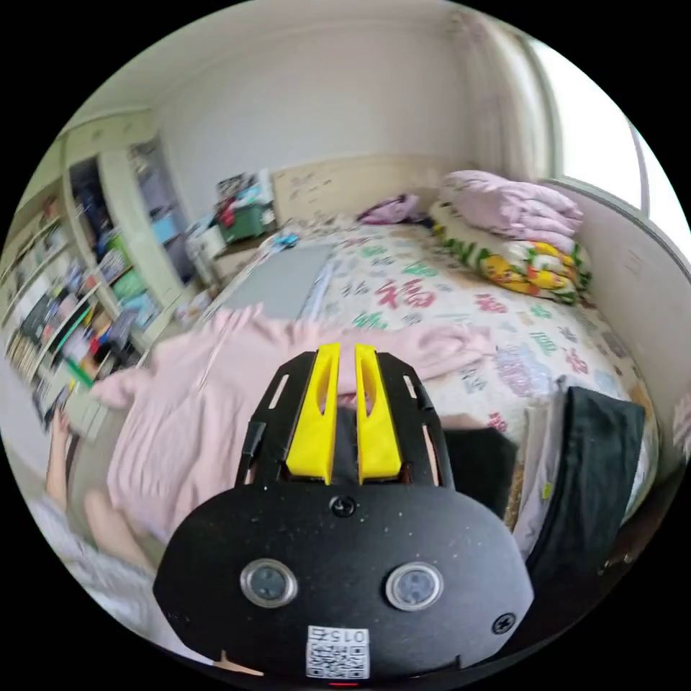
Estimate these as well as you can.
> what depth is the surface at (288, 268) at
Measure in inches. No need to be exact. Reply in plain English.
The surface at (288, 268) sits 38 in from the camera.
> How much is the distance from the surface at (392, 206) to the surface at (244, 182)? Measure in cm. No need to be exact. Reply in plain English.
In the real scene, the surface at (392, 206) and the surface at (244, 182) are separated by 140 cm, point to point.
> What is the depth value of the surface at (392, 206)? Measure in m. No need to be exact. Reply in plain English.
The surface at (392, 206) is at a depth of 1.31 m.
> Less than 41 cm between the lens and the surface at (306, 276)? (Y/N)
N
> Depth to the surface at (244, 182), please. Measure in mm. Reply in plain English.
Relative to the camera, the surface at (244, 182) sits at a depth of 1377 mm.
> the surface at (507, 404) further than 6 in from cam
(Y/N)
Y
